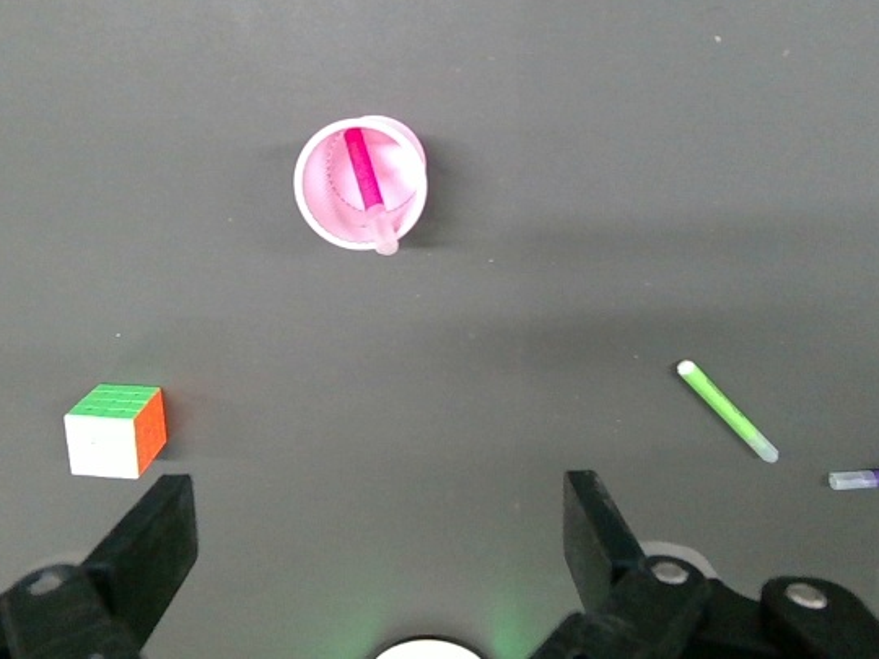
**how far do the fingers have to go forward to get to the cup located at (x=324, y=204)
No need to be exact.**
~32 cm.

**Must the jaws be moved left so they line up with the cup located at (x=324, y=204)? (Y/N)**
Y.

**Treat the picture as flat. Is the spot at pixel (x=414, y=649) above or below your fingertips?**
Below.

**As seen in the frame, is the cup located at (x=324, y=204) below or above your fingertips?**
Above.

